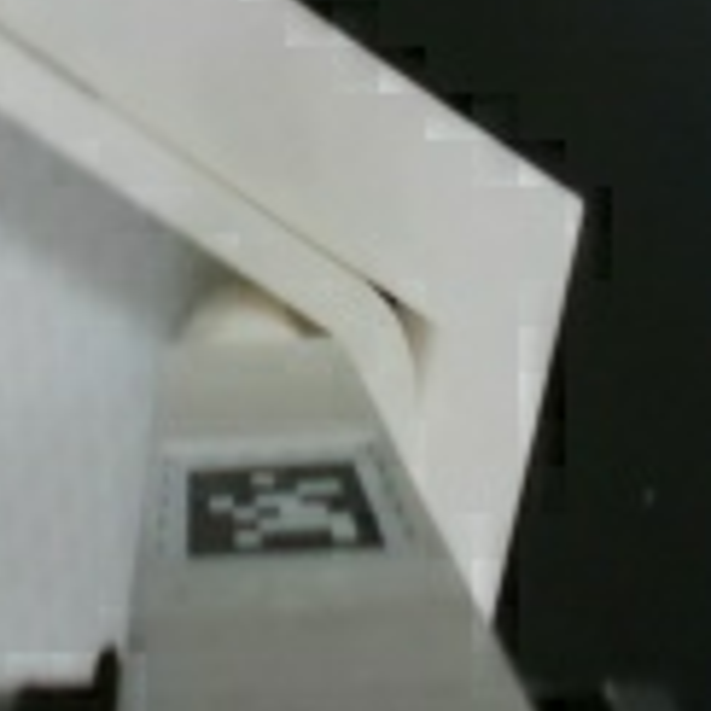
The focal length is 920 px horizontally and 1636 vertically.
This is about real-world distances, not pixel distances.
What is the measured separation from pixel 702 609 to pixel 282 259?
10.9 cm

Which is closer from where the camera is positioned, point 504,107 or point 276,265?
point 276,265

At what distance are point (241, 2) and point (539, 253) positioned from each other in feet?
0.19

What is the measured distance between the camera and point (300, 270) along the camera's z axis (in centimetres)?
15.9

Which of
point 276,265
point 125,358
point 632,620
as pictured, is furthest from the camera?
point 632,620

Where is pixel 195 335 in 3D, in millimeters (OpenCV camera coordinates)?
(-30, -2, 171)

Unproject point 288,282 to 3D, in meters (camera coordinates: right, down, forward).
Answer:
(-0.012, -0.007, 0.159)

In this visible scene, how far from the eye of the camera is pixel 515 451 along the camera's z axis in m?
0.17

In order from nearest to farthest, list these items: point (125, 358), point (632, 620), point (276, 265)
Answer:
1. point (276, 265)
2. point (125, 358)
3. point (632, 620)

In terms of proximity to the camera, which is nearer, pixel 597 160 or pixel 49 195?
pixel 49 195

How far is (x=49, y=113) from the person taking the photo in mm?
148

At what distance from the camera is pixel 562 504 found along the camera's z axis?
0.667ft

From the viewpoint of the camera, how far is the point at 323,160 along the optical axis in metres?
0.16

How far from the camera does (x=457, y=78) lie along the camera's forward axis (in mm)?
190

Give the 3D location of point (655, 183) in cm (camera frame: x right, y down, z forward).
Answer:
(6.2, -2.0, 20.0)

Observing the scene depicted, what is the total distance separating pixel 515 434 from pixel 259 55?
0.06 m

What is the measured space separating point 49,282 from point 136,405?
0.073 ft

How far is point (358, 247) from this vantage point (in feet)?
0.53

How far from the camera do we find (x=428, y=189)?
0.16 m

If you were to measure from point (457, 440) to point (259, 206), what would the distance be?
42 millimetres

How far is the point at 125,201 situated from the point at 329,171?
0.04 m

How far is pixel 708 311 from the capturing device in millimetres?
205

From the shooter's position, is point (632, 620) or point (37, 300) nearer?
point (37, 300)
